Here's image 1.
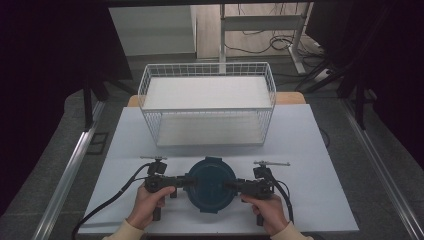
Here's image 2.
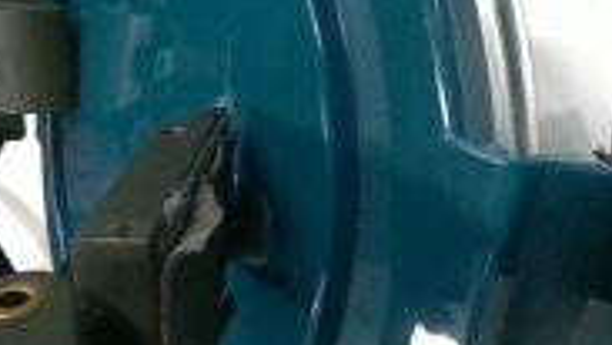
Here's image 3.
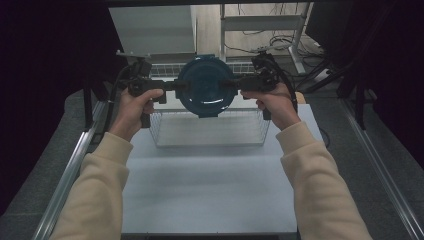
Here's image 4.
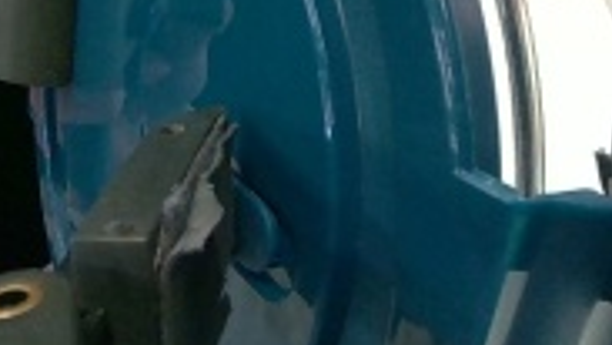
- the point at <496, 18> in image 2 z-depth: 7.3 centimetres
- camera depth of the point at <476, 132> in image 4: 7.3 centimetres
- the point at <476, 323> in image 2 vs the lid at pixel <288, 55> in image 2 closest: the point at <476, 323> in image 2
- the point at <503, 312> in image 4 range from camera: 7.0 centimetres
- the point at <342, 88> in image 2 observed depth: 8.2 centimetres
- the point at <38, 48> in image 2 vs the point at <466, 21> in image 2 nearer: the point at <466, 21> in image 2
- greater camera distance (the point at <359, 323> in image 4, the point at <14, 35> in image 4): the point at <14, 35> in image 4
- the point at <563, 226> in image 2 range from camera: 6.6 centimetres
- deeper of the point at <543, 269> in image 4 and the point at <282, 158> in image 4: the point at <282, 158> in image 4
